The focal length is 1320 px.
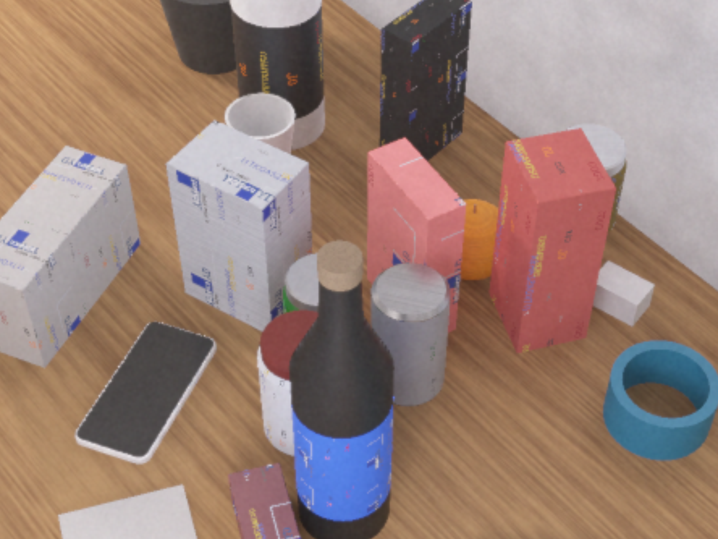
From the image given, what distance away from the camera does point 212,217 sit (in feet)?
3.77

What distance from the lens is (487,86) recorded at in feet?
6.09

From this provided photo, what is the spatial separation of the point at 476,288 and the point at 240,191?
26.9 centimetres

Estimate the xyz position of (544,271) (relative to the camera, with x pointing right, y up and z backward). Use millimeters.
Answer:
(159, -1, -1130)

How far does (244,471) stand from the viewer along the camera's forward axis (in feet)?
3.52

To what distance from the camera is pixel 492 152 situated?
1.39m

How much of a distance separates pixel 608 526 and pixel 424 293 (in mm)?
247

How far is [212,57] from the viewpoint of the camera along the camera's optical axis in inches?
57.30

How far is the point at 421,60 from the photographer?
1.27 meters

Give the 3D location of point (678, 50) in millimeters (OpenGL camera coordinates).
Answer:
(368, 252, -1518)

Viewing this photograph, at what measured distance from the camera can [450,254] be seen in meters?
1.14

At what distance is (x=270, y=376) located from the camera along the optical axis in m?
1.06

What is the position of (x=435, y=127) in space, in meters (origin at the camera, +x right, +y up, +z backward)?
(0.079, 0.145, -1.359)

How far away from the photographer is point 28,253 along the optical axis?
1.15 meters
